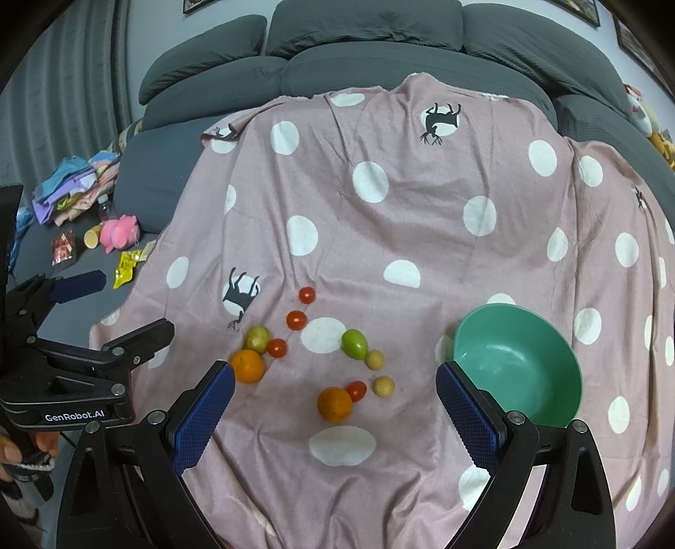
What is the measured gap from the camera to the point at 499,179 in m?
0.348

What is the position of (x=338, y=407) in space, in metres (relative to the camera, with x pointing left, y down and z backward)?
(-0.002, 0.131, -0.268)

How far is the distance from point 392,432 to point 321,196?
40.2 centimetres

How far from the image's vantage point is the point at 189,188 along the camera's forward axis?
0.488 m

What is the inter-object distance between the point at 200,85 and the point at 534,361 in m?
1.101

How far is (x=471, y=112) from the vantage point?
0.336 m

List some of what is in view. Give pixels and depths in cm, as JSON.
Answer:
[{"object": "cloth", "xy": [422, 211], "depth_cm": 41.5}]

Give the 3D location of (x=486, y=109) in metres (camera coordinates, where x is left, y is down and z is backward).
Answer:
(-0.274, -0.330, -0.330)

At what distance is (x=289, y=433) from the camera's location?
25.1 centimetres

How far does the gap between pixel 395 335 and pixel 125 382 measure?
1.146ft

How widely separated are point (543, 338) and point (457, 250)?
21.8cm

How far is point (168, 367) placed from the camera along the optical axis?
32.0 cm

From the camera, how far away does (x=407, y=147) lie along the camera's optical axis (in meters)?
0.378

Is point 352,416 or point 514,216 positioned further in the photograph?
point 514,216

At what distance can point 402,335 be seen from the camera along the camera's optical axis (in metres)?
0.377

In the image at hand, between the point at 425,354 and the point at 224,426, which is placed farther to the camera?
the point at 425,354

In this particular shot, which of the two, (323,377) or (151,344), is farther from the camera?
(323,377)

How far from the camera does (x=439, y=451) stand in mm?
218
